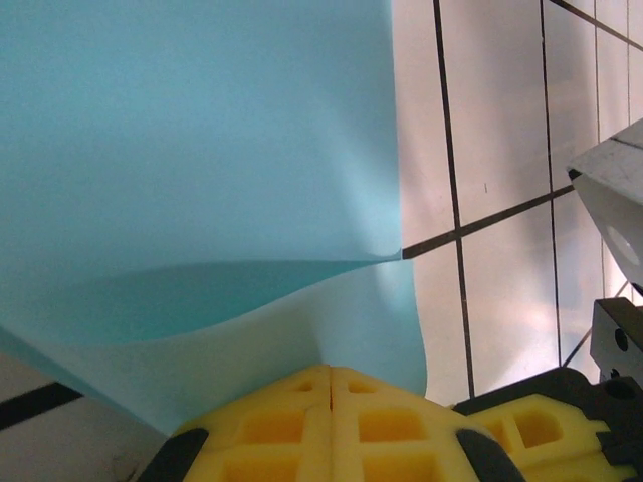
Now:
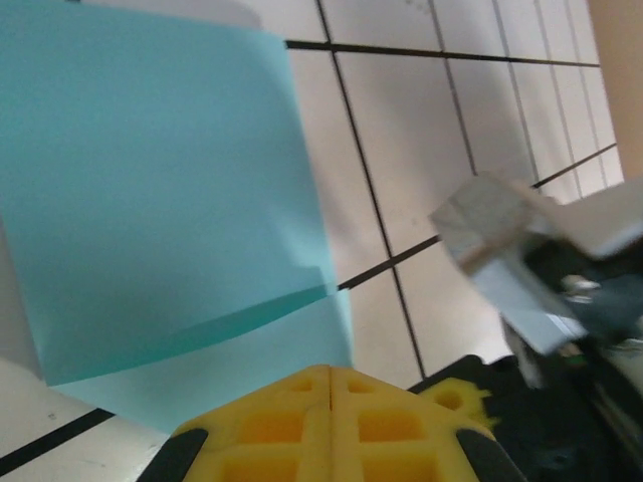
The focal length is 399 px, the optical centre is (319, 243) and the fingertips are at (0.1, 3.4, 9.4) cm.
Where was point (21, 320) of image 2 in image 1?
out of view
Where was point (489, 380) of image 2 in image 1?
[604, 407]
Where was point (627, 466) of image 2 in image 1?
out of view
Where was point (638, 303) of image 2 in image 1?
out of view
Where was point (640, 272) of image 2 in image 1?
out of view
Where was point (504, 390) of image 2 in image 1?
[628, 425]
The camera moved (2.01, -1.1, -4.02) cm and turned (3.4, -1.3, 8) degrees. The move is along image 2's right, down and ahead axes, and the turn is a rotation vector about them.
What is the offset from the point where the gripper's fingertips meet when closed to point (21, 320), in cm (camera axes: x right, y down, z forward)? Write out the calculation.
In image 1: out of view, so can't triangulate
Depth ≈ 9.3 cm
Right of the camera = (x − centre x) × depth / focal length = (21 − 319) × 9.3 / 399 = -6.9 cm
Down from the camera = (y − centre y) × depth / focal length = (320 − 243) × 9.3 / 399 = 1.8 cm
From the fingertips = (right, down, depth) − fingertips = (-6.9, 1.8, 9.3) − (0.1, 3.4, 9.4) = (-7.0, -1.6, -0.1) cm
Between the fingers? no
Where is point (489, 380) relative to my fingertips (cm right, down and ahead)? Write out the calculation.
In image 1: (604, 407)
Lens distortion: small
Without the rotation = (604, 407) rotated by (-3.4, 1.3, -8) degrees = (648, 394)
Disparity in x = 648 − 489 = 159 px
Pixels from centre = 648 − 319 = 329 px
Depth = (focal length × move right − pixels from centre × move ahead) / disparity = (399 × 2.01 − 329 × (-4.02)) / 159 = (801.99 − (-1322.58)) / 159 = 2124.57 / 159 = 13.4 cm
Right of the camera = (x − centre x) × depth / focal length = (489 − 319) × 13.4 / 399 = 5.7 cm
Down from the camera = (y − centre y) × depth / focal length = (380 − 243) × 13.4 / 399 = 4.6 cm
From the fingertips = (right, down, depth) − fingertips = (5.7, 4.6, 13.4) − (0.1, 3.4, 9.4) = (5.6, 1.2, 4.0) cm
Between the fingers? no
